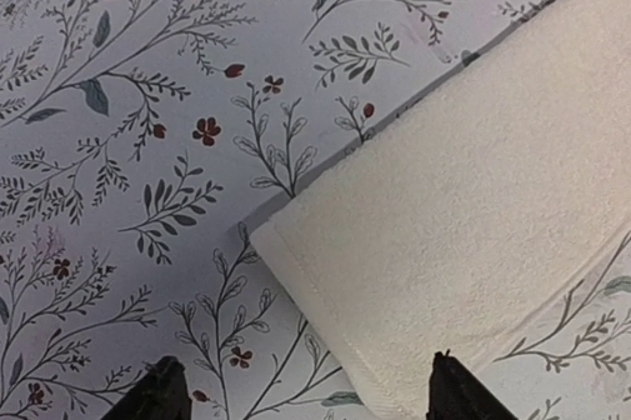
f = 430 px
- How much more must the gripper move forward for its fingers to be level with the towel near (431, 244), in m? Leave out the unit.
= 0.098
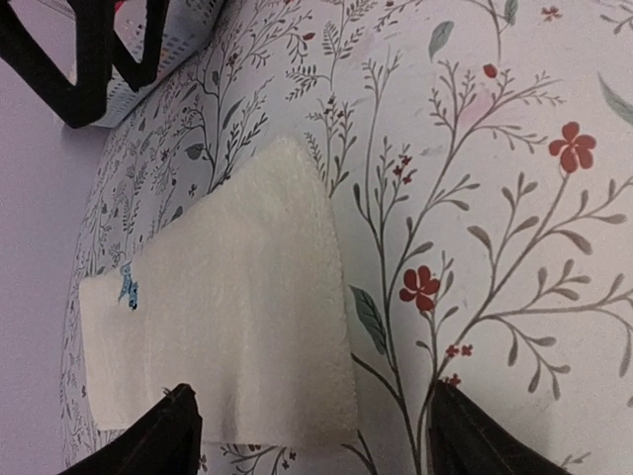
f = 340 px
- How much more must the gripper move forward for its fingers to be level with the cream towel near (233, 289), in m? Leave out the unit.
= 0.066
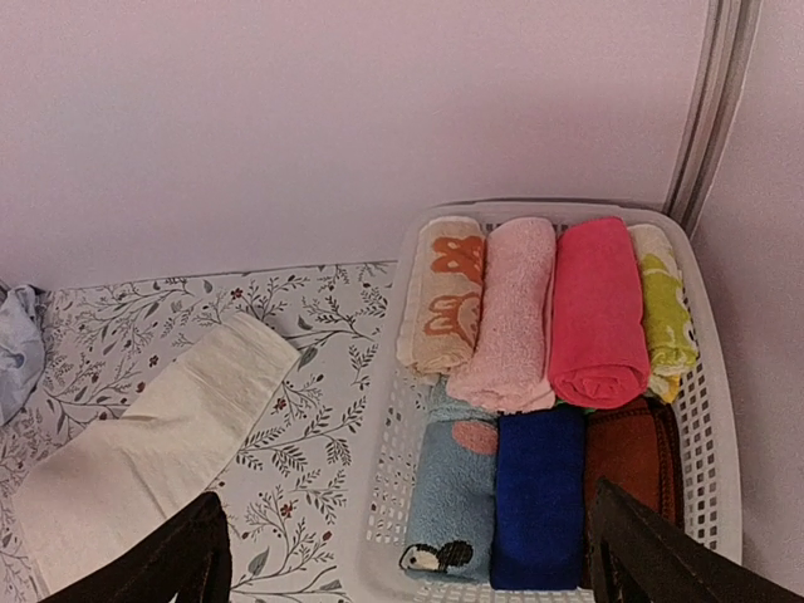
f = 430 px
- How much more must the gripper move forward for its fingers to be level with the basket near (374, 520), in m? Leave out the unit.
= 0.111
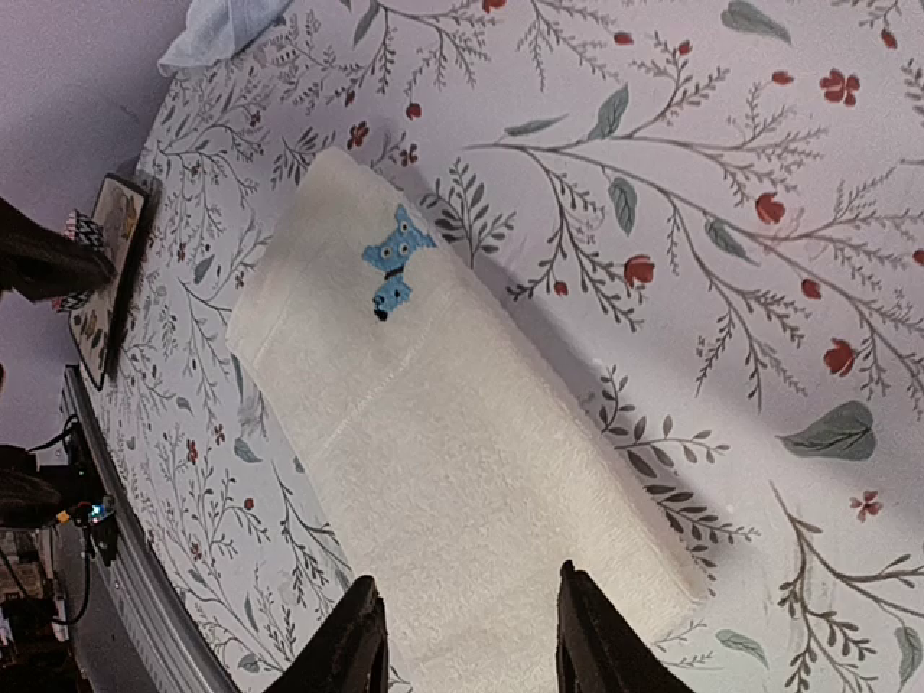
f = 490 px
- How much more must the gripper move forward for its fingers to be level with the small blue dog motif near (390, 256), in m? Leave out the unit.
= 0.148
